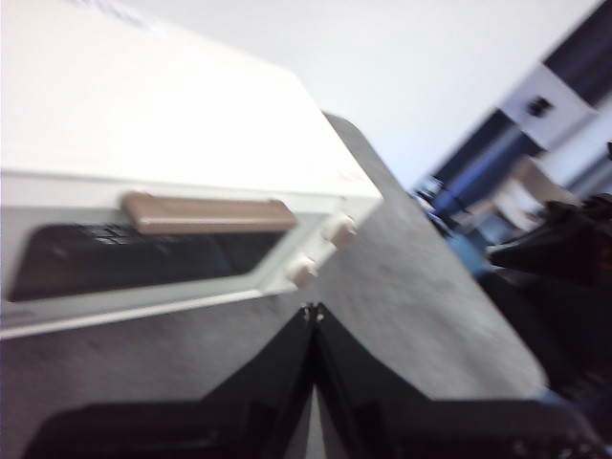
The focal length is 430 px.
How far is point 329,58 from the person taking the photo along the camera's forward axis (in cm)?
101.5

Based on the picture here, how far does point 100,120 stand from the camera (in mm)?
268

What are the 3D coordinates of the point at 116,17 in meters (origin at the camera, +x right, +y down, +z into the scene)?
(-0.165, -0.178, 0.365)

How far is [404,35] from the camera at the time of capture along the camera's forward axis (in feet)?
3.565

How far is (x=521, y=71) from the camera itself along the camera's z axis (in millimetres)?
1456

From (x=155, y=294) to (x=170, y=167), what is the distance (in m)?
0.158

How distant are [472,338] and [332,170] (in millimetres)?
551

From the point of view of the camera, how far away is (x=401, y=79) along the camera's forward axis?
3.962 ft

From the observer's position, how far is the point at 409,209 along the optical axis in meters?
1.047

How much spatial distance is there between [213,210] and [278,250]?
0.511ft

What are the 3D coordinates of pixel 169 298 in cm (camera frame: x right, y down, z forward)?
(-13.6, 6.5, 41.3)

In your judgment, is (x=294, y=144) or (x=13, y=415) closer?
(x=13, y=415)

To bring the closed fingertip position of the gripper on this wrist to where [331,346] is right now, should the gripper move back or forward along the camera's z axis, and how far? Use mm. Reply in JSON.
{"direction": "back", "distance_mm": 23}

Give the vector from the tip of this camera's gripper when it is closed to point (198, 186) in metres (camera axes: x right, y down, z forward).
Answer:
(-0.076, -0.058, 0.161)

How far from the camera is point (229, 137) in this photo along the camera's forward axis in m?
0.344

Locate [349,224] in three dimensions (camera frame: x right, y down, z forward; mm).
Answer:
(37, -6, 444)

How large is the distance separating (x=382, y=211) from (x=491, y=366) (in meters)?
0.368

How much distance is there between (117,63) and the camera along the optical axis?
31.8 centimetres

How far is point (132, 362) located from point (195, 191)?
0.668 feet

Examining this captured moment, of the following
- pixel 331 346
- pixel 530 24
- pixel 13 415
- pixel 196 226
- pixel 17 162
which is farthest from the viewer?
pixel 530 24

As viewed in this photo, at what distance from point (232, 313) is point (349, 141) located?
706mm

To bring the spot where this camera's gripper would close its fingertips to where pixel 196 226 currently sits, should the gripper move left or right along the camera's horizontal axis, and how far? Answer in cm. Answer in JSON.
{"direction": "left", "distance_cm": 7.5}

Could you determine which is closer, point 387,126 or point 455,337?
point 455,337

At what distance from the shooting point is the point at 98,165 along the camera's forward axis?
243 mm

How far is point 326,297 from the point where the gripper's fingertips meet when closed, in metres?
0.512

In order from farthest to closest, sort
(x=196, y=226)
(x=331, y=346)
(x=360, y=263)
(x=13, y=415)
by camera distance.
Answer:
1. (x=360, y=263)
2. (x=13, y=415)
3. (x=196, y=226)
4. (x=331, y=346)
